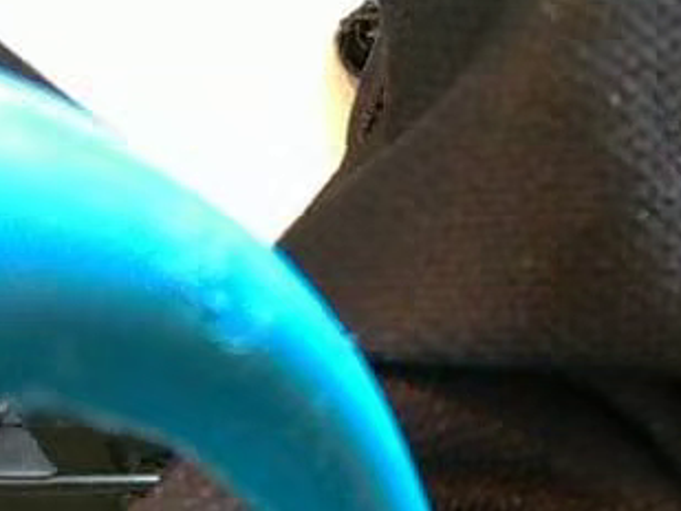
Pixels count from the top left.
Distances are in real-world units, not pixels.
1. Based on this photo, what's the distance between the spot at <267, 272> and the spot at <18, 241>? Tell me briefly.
Roughly 0.6 in in a straight line.
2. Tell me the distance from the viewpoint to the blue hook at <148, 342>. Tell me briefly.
1.6 in or so.
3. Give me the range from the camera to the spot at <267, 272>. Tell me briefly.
The camera is 1.6 in from the spot at <267, 272>.
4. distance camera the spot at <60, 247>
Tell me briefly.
The spot at <60, 247> sits about 1.7 in away.
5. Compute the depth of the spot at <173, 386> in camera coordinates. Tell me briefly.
Around 1.6 in.
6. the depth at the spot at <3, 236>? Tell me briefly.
About 2.0 in from the camera.
